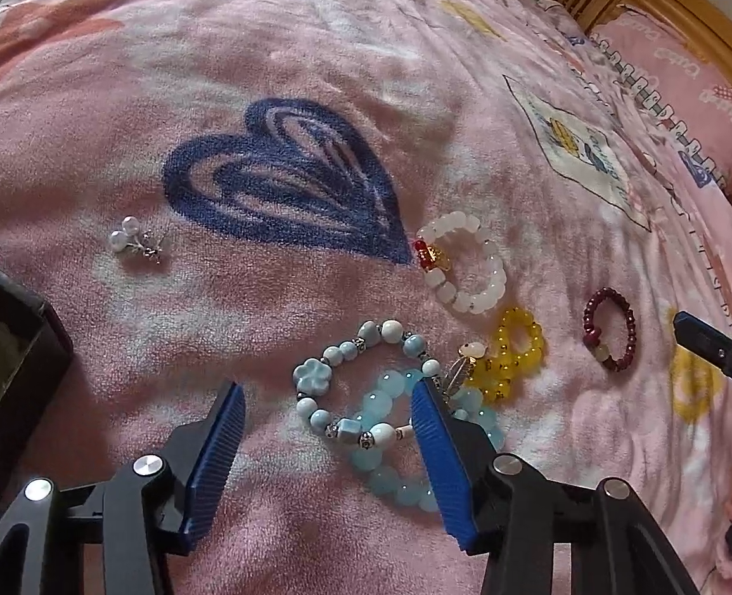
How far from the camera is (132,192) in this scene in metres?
0.14

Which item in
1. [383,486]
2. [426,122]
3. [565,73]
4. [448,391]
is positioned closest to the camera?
[383,486]

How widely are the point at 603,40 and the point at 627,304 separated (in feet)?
3.87

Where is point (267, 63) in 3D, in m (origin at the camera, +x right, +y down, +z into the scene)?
(-0.061, -0.155, 0.218)

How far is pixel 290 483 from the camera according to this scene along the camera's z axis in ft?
0.41

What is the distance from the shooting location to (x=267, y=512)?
0.12 meters

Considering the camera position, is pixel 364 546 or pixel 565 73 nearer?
pixel 364 546

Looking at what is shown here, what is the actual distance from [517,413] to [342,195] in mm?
141

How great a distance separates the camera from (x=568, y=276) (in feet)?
0.81

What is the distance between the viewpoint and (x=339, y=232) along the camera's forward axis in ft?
0.60

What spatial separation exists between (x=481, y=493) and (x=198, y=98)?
0.720 feet

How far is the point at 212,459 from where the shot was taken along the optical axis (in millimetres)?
80

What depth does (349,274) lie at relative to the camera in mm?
175

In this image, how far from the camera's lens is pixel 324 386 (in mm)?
145

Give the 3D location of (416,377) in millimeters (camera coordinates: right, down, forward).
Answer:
(22, 34, 165)

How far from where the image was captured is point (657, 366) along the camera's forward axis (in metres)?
0.25

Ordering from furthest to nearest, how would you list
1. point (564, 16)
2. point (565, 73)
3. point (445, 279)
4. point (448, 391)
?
point (564, 16) > point (565, 73) > point (445, 279) > point (448, 391)

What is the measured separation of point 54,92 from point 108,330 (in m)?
0.15

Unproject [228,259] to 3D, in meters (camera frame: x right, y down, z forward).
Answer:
(-0.056, -0.016, 0.152)

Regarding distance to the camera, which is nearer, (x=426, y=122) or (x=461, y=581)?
(x=461, y=581)

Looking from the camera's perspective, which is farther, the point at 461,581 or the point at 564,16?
the point at 564,16

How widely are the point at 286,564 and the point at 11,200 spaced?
0.622 feet
